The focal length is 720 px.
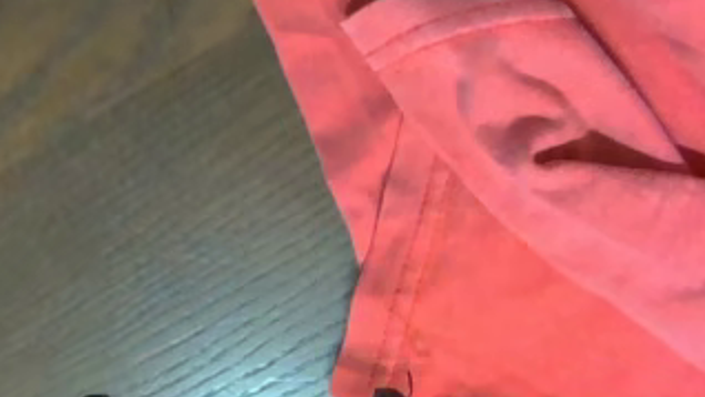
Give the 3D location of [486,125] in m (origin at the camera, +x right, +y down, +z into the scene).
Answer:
(0.034, -0.020, 0.199)

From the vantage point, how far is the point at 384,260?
21.9 centimetres

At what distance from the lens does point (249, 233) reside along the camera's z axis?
224mm

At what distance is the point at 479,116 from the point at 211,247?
0.296 feet

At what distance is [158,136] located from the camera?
221 millimetres

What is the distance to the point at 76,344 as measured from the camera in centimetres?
23.2

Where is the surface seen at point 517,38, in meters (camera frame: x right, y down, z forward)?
(0.042, -0.042, 0.195)

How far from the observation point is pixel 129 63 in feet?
0.714

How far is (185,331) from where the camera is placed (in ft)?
0.753

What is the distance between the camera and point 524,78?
0.197 meters

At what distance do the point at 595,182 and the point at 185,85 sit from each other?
11.9cm

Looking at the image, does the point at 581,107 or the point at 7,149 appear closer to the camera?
the point at 581,107

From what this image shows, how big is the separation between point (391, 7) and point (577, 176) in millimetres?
66

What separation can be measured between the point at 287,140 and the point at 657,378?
0.126 m

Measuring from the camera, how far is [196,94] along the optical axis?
8.60 inches

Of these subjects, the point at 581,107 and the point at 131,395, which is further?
the point at 131,395

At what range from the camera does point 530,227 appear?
20.7 cm

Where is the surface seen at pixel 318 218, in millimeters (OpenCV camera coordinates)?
(-11, 6, 223)

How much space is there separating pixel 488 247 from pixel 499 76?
0.050 meters

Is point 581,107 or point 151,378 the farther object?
point 151,378
